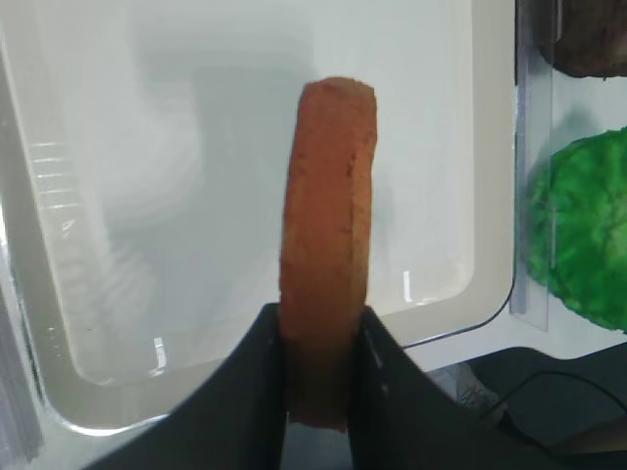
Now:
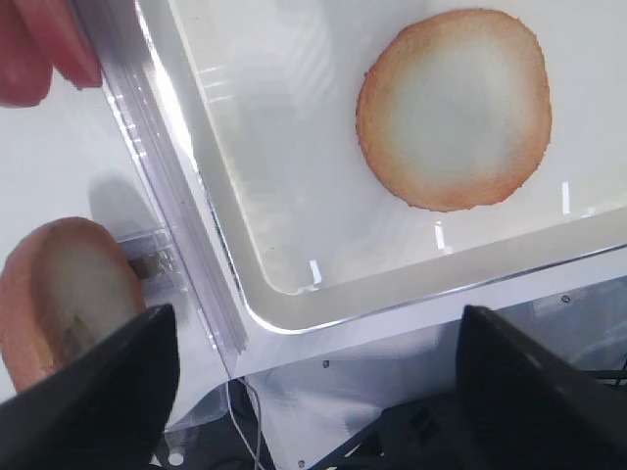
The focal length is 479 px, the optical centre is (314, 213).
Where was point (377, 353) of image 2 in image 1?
hidden
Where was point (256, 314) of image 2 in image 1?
[58, 413]
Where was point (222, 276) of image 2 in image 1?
[19, 362]
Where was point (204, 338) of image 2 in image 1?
out of view
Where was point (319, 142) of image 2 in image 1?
[161, 208]
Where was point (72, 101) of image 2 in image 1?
out of view
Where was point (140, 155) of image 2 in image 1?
out of view
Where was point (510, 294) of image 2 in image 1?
hidden
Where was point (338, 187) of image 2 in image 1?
[178, 260]
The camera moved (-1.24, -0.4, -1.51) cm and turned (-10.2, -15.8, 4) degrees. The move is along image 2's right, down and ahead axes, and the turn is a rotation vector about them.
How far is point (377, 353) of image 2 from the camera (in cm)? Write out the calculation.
Match in image 1: hidden, so can't triangulate
Estimated depth ≈ 56.7 cm
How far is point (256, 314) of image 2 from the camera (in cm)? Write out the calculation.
Match in image 1: (58, 413)
Lens distortion: small
Corrected for the turn = (58, 413) rotated by (10.2, 15.8, -4) degrees = (228, 316)
Shift in x = 228 − 256 = -28 px
Pixels from centre = 228 − 314 = -86 px
Depth = (focal length × move right − pixels from centre × move ahead) / shift = (479 × (-1.24) − (-86) × (-1.51)) / (-28) = (-593.96 − 129.86) / (-28) = -723.82 / (-28) = 25.9 cm
